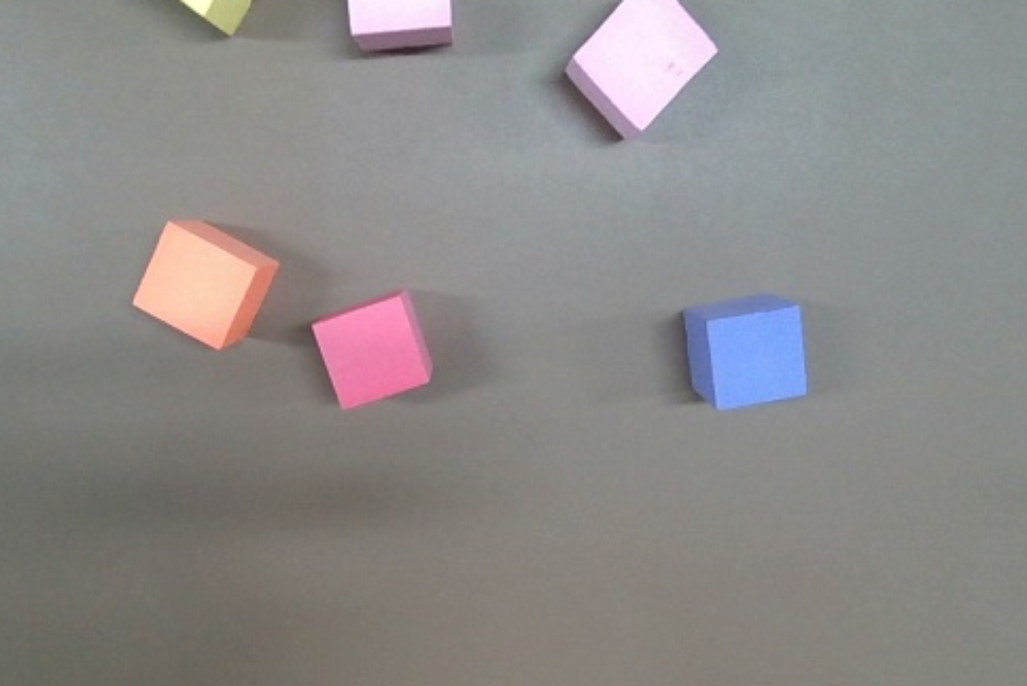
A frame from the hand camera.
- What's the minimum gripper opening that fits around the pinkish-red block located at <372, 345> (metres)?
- roughly 0.064 metres
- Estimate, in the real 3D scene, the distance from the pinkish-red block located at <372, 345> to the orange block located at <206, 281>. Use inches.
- Approximately 4.3 inches.
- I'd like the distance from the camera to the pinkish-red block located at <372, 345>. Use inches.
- It's about 20.6 inches away.
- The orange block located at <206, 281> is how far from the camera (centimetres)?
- Close to 51.3 centimetres.
